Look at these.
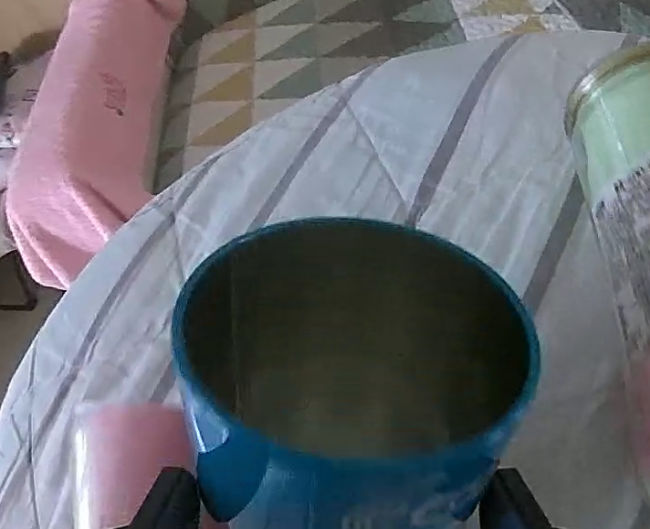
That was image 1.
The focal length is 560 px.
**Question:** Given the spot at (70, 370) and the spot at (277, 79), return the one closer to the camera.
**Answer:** The spot at (70, 370).

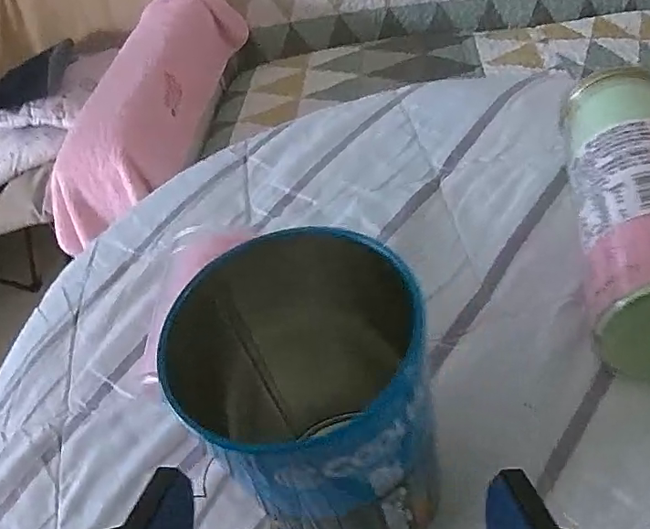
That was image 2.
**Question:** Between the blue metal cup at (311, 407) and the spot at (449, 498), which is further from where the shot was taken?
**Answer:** The spot at (449, 498).

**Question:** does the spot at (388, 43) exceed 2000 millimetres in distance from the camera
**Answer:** Nope.

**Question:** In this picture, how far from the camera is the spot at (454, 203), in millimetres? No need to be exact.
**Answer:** About 280 millimetres.

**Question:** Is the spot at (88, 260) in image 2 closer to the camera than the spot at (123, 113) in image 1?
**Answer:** Yep.

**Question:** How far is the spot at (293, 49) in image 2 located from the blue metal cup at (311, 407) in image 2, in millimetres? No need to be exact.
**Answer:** About 1116 millimetres.

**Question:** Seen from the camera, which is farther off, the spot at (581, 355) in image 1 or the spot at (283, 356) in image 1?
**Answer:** The spot at (581, 355) in image 1.

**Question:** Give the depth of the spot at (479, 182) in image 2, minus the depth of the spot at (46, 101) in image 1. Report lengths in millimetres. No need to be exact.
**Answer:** -464 millimetres.

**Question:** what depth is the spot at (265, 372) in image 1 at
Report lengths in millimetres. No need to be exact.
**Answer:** About 118 millimetres.

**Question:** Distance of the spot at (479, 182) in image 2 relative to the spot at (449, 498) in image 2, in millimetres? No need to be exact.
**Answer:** About 164 millimetres.

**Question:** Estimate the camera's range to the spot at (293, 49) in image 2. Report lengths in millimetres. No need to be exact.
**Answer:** About 1157 millimetres.

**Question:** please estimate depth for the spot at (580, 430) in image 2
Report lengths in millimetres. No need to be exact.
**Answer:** About 192 millimetres.

